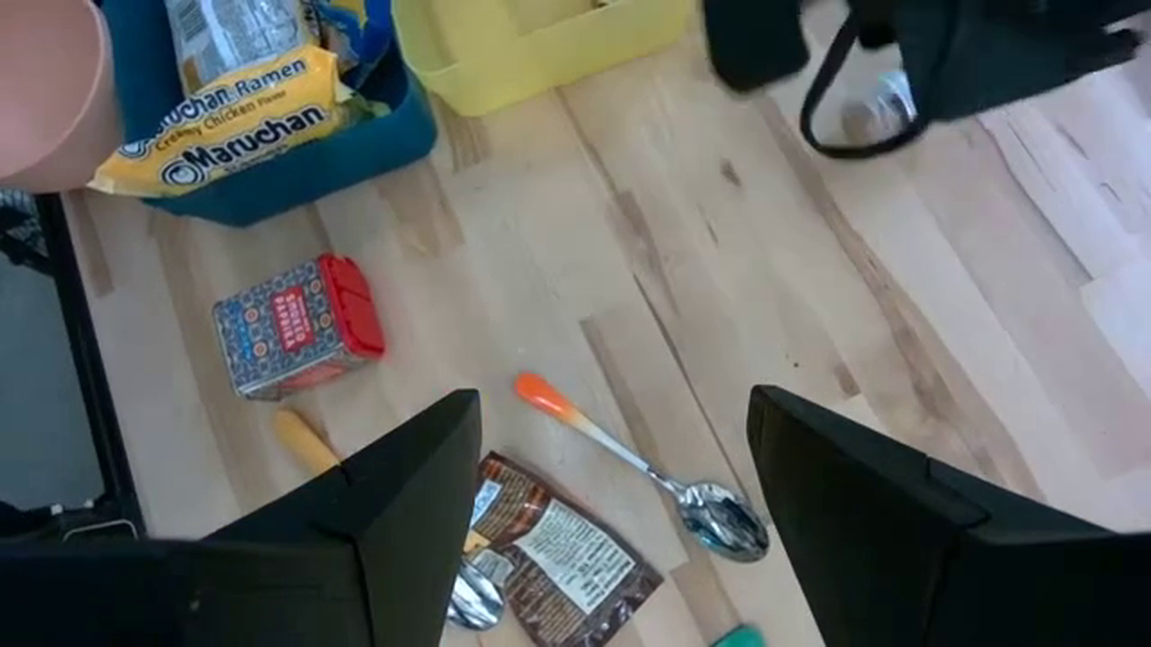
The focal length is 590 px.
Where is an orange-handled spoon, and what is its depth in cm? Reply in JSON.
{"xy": [716, 514], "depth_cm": 31.9}
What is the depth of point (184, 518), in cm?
38.0
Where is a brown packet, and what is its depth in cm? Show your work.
Position in the image: (578, 581)
Endpoints: (506, 594), (582, 510)
Size in the image = √((582 - 506)² + (594 - 510)²) = 113 px
True size ≈ 6.5 cm
Depth = focal length × true size / size in the image = 590 × 6.5 / 113 = 33.9 cm
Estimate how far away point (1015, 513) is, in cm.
6.3
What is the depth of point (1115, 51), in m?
0.158
